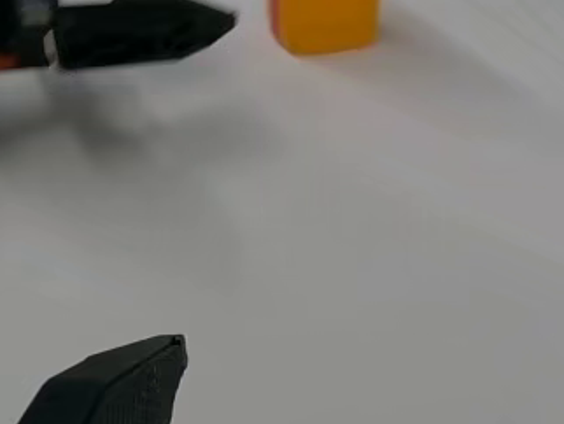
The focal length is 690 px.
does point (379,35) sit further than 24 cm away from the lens Yes.
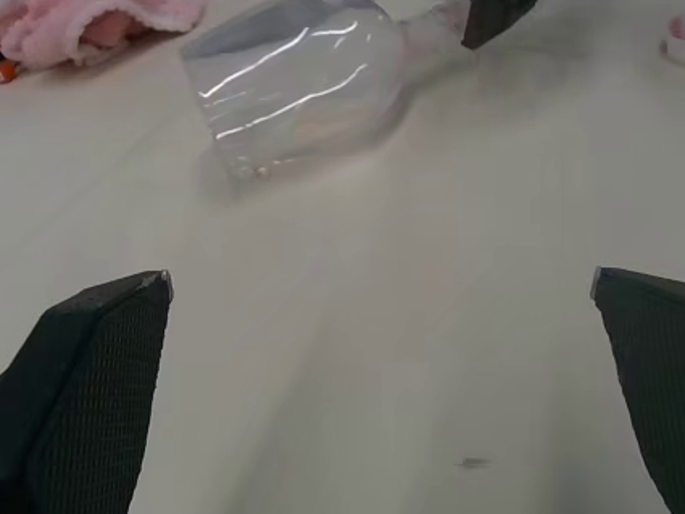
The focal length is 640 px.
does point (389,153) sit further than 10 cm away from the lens Yes.
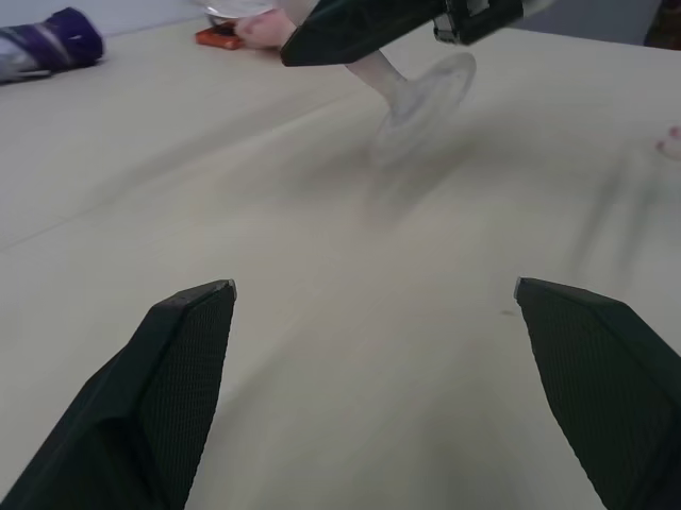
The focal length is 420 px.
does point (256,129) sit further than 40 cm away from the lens No.
